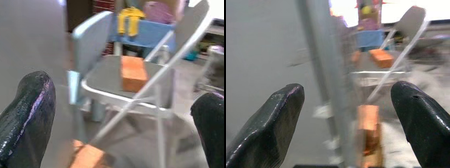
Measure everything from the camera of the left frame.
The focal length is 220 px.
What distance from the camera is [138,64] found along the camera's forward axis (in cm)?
92.1

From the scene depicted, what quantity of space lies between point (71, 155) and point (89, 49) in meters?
0.41

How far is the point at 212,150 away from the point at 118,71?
879 mm

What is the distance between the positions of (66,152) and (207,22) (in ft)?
1.97

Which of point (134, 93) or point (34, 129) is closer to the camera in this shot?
point (34, 129)

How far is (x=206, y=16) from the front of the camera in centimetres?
67.9

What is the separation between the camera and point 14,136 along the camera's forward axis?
6.1cm

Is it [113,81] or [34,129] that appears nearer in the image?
[34,129]

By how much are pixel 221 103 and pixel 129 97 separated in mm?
742

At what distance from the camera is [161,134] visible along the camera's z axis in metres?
0.83

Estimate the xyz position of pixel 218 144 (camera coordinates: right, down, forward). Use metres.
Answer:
(0.039, 0.022, 0.082)

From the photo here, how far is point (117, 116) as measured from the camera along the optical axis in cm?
83.7

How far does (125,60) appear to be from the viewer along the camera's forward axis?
93.9cm

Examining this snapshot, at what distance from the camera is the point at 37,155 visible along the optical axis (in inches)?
2.85

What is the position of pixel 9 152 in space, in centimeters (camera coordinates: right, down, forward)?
(-2.8, 1.9, 5.9)

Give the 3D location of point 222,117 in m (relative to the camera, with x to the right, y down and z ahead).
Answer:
(0.040, 0.012, 0.081)

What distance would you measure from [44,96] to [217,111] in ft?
0.22

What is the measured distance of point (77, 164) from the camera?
78.8cm

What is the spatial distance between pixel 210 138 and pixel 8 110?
7.5 cm

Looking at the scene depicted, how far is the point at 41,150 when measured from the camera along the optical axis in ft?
0.25
